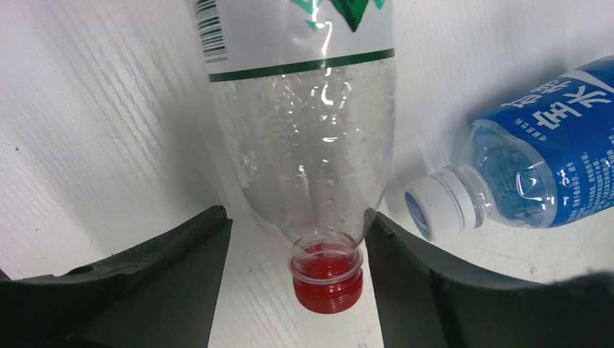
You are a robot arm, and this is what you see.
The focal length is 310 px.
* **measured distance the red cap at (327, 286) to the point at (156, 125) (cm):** 10
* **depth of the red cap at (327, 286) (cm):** 12
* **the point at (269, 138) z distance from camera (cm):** 12
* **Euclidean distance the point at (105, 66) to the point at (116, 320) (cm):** 10
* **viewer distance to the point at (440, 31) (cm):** 15
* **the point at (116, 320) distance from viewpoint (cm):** 6
